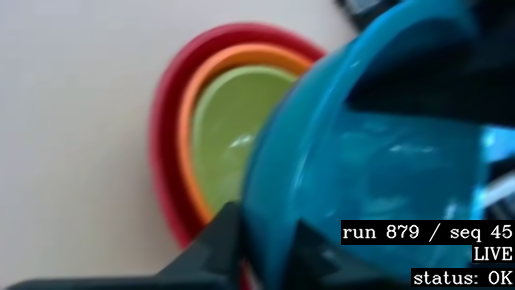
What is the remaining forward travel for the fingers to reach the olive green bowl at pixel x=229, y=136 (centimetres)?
The forward distance from the fingertips along the gripper's pointing direction to the olive green bowl at pixel x=229, y=136 is 17.2 cm.
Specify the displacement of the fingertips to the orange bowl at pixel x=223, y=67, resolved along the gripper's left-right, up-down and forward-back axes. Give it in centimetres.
In the tool frame, the orange bowl at pixel x=223, y=67 is offset from the fingertips by 1.3 cm to the left, 4.9 cm up and 17.6 cm forward.
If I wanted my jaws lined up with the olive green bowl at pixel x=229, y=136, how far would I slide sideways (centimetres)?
To line the gripper up with the olive green bowl at pixel x=229, y=136, it needs to move 0.9 cm to the left.
